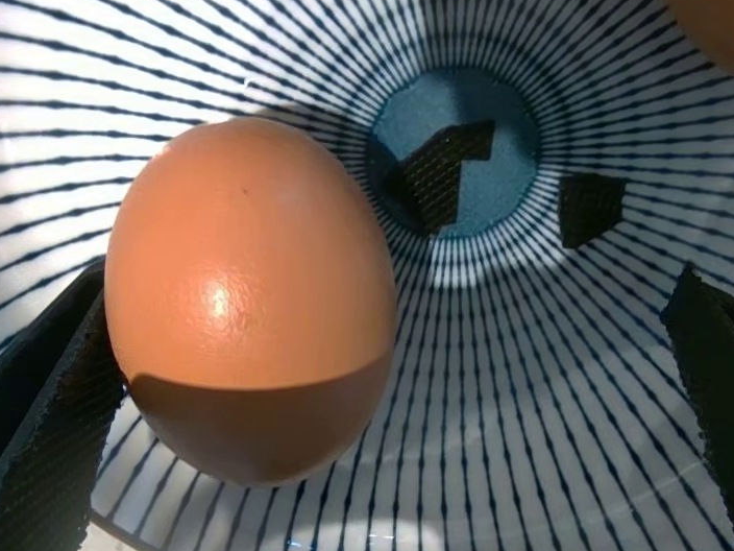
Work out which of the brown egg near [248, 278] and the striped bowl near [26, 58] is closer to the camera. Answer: The brown egg
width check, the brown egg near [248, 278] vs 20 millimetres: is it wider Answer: Yes
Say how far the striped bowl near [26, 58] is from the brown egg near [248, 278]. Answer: 55 millimetres
